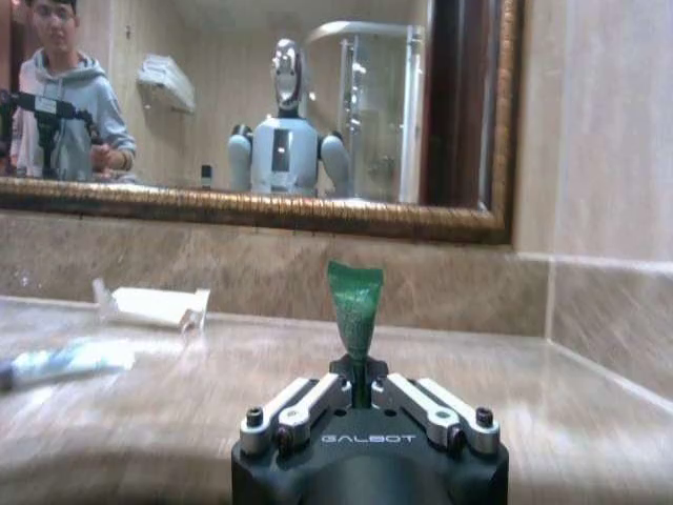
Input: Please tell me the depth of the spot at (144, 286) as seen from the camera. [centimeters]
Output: 64.2 centimeters.
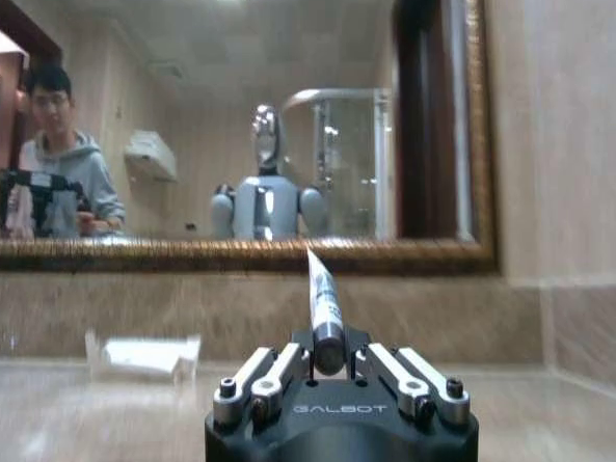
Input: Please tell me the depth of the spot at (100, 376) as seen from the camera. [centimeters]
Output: 53.1 centimeters.
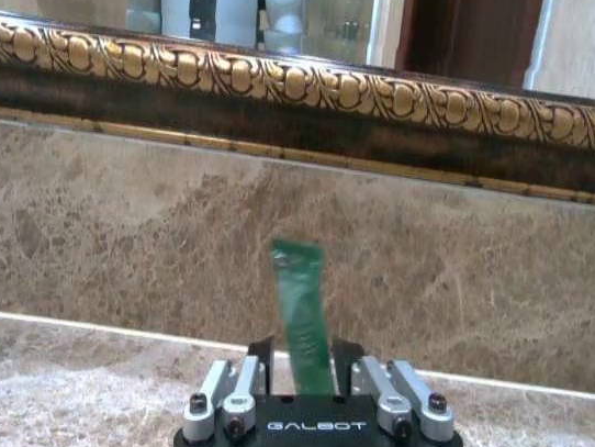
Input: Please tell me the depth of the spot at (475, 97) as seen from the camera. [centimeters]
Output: 26.5 centimeters.
